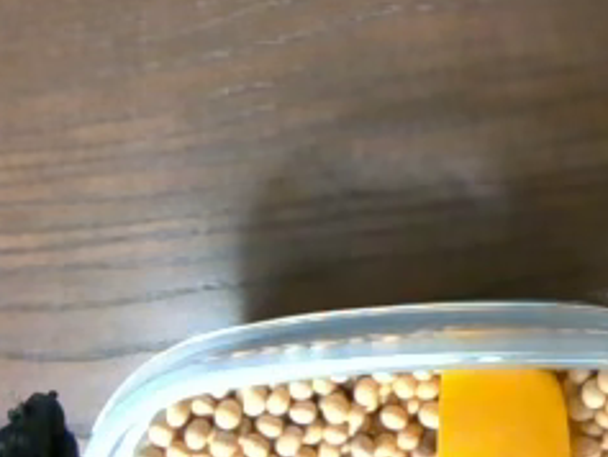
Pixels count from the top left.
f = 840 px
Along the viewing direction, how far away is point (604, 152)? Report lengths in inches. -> Around 9.2 in.
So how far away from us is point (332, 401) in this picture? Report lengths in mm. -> It's 203 mm away.
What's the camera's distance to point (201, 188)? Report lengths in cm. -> I'd say 26.2 cm.
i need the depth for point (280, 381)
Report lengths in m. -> Looks like 0.193 m.
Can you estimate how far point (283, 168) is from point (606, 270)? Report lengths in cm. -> ~10.2 cm
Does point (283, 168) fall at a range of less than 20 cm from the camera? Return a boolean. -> False
